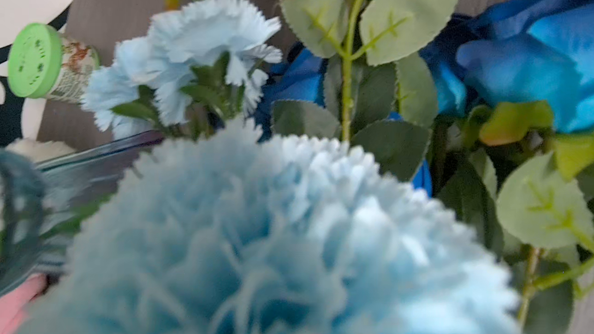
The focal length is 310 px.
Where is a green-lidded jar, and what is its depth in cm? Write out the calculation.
Pixel: (52, 62)
Opposite edges: (33, 98), (65, 36)
Span in the image = √((65 - 33)² + (98 - 36)²) = 70 px
Real span ≈ 6.2 cm
Distance from the camera = focal length · real span / span in the image = 310 · 6.2 / 70 = 27.5 cm
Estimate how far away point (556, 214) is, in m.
0.109
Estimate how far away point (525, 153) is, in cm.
11.1
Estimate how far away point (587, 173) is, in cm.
11.1
